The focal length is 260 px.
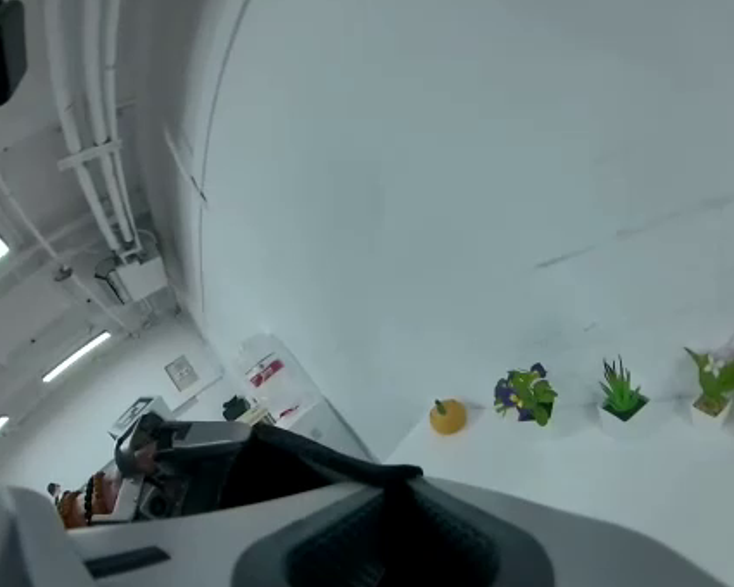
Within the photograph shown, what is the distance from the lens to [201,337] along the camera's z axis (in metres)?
4.558

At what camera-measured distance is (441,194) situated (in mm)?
473

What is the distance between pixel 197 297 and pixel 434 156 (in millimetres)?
3161

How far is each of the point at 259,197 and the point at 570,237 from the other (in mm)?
975

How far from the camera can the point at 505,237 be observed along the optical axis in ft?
1.366

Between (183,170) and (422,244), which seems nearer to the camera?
(422,244)

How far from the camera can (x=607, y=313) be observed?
0.322 m

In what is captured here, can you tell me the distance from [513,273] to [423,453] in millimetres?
482

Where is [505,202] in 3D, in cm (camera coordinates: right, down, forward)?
(22.3, -15.8, 39.5)

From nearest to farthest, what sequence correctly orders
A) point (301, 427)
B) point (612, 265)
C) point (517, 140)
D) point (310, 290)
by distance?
point (612, 265) < point (517, 140) < point (310, 290) < point (301, 427)

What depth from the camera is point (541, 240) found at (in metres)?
0.372

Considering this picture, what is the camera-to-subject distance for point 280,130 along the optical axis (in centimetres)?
71.9

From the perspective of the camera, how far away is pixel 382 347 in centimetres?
79.6

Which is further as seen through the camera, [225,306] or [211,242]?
[225,306]

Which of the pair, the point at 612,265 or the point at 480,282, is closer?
the point at 612,265

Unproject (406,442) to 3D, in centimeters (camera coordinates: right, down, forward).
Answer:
(10.8, 42.4, 65.4)

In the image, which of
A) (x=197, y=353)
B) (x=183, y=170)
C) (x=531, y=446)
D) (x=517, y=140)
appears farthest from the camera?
(x=197, y=353)

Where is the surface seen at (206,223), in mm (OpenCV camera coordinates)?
(-997, -460, 1533)

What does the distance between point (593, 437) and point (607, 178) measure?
428 mm

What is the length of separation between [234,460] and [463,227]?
1.598 feet

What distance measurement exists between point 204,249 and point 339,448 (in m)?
1.642

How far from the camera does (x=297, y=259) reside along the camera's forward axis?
931 millimetres

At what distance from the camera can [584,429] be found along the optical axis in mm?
340
